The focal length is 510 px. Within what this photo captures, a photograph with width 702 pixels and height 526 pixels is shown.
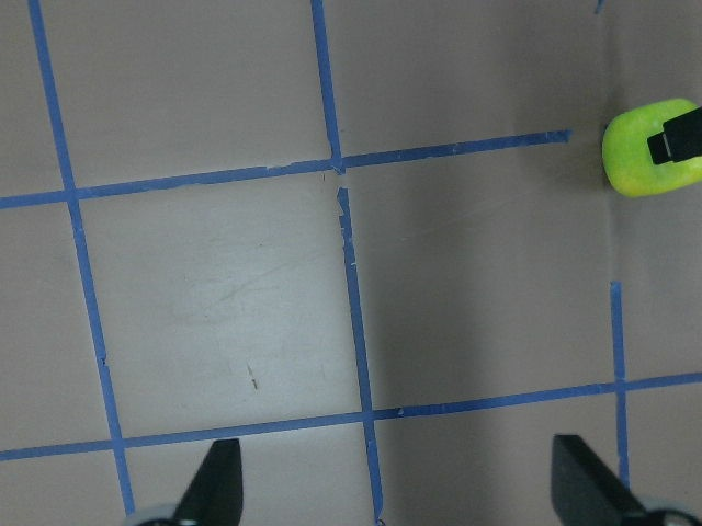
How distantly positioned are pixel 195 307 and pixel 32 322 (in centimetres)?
15.2

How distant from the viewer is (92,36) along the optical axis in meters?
0.433

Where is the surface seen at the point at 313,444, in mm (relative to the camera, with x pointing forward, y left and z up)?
(489, 39, -173)

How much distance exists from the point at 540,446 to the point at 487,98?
0.331 m

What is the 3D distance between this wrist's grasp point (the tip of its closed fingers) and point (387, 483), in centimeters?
37.0

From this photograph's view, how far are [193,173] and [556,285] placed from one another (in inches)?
13.52

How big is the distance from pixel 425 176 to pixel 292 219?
12.4cm

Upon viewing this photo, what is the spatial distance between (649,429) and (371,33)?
45.1cm

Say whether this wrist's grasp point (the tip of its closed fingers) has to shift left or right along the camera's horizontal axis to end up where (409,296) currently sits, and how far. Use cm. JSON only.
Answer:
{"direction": "right", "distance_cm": 3.9}

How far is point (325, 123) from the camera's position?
0.445 metres

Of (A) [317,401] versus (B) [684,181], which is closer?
(B) [684,181]

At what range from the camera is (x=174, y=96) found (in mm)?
441

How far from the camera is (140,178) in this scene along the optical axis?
45.1 centimetres

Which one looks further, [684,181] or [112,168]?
[112,168]

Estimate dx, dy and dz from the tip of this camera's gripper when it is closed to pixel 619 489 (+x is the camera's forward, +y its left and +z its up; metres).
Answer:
(-0.047, -0.047, 0.007)

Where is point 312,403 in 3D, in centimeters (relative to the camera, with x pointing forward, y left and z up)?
(48.3, 4.0, -13.2)

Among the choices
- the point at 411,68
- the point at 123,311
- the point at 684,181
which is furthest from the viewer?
the point at 123,311

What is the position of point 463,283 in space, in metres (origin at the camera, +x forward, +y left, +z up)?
(0.467, -0.100, -0.017)

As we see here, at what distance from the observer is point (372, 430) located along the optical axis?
48.7 centimetres

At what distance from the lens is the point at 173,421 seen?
0.485 m

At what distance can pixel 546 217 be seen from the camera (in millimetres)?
458

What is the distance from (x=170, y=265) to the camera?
46.3cm

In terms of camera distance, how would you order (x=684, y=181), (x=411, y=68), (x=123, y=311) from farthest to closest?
(x=123, y=311) → (x=411, y=68) → (x=684, y=181)

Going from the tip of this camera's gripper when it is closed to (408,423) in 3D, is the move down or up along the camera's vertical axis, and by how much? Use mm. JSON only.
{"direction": "down", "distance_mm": 94}

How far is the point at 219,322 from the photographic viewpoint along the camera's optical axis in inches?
18.54

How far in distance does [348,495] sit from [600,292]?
0.309 meters
